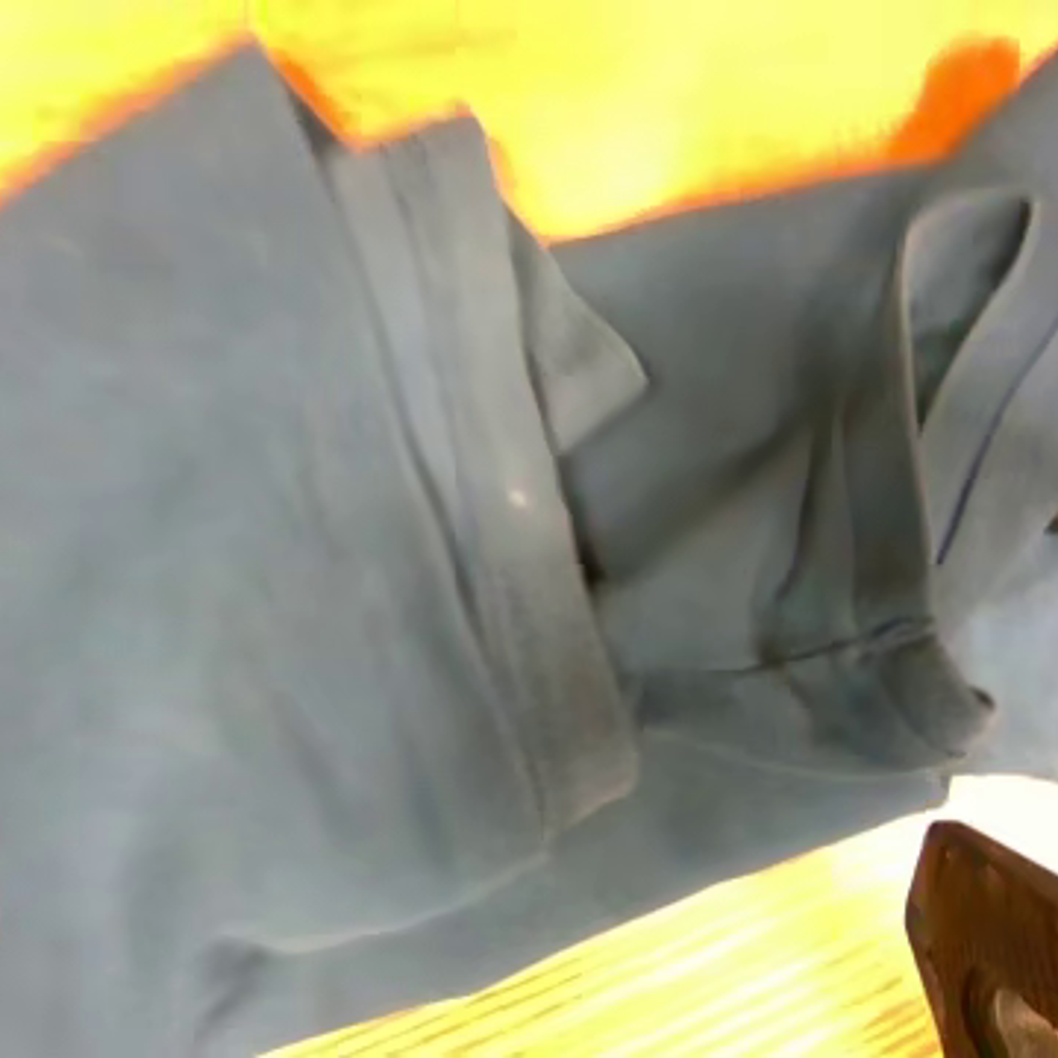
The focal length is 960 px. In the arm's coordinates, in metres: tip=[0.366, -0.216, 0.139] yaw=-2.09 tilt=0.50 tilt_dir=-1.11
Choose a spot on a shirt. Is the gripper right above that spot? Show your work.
Shirt: pixel (254, 621)
Spot straight below the gripper: (277, 640)
Gap right in the image ≈ -0.005 m
Gap up in the image ≈ 0.005 m
Image right, in the arm's axes = (cos(yaw), sin(yaw)) = (cos(-2.09), sin(-2.09)) = (-0.496, -0.868)
Image up, in the arm's axes = (-sin(yaw), cos(yaw)) = (0.868, -0.496)
Move = gap right · image right + gap up · image up = -0.005 · (-0.496, -0.868) + 0.005 · (0.868, -0.496) = (0.007, 0.002) m
Goal = tip + move = (0.366, -0.216) + (0.007, 0.002) = (0.373, -0.214) m
Length of the move = √(0.007² + 0.002²) = 0.007 m
Lined up (within 0.02 m)? 0.007 < 0.02, so yes
